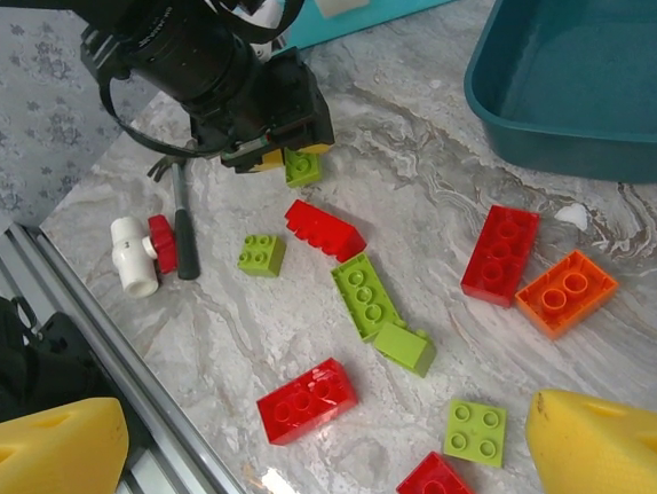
Can you tell how far the spot at pixel (372, 196) is from the camera? Answer in cm. Number only.
=> 38.4
What depth does the camera see the spot at pixel (152, 21) at? Answer in cm. Number only.
=> 22.1
between the spot at pixel (376, 232) and the spot at pixel (385, 370) which is further from camera
=> spot at pixel (376, 232)
the spot at pixel (401, 369) or the spot at pixel (222, 249) nearer to camera
=> spot at pixel (401, 369)
Estimate the camera's range to the spot at pixel (591, 418). Answer in cm. Number only.
=> 7.6
